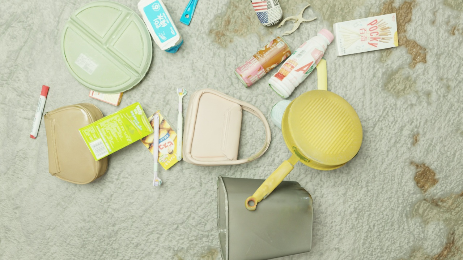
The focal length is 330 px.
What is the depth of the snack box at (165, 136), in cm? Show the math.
Opposite edges: (148, 119), (176, 154)
Physical span parallel to the image plane ~ 12.1 cm
Apparent span = sqrt((176 - 148)**2 + (154 - 119)**2) = 45 px
Distance from the camera = focal length * physical span / apparent span = 330 * 12.1 / 45 = 88.7 cm
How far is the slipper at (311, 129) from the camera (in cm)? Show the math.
Opposite edges: (302, 93), (341, 166)
Physical span parallel to the image plane ~ 21.5 cm
Apparent span = sqrt((341 - 302)**2 + (166 - 93)**2) = 83 px
Distance from the camera = focal length * physical span / apparent span = 330 * 21.5 / 83 = 85.5 cm
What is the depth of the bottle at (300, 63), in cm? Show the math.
Opposite edges: (330, 32), (275, 91)
Physical span parallel to the image plane ~ 20.9 cm
Apparent span = sqrt((330 - 275)**2 + (91 - 32)**2) = 81 px
Distance from the camera = focal length * physical span / apparent span = 330 * 20.9 / 81 = 85.1 cm
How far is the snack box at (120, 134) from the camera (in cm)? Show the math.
Opposite edges: (86, 145), (145, 115)
Physical span parallel to the image plane ~ 16.3 cm
Apparent span = sqrt((145 - 86)**2 + (145 - 115)**2) = 66 px
Distance from the camera = focal length * physical span / apparent span = 330 * 16.3 / 66 = 81.5 cm
